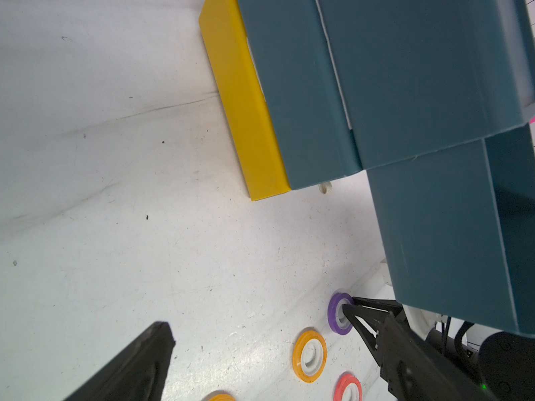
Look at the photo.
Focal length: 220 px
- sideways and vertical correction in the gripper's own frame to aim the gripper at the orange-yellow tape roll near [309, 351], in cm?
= 5.7 to the right and 21.8 down
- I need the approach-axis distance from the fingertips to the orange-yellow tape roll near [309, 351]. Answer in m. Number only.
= 0.121
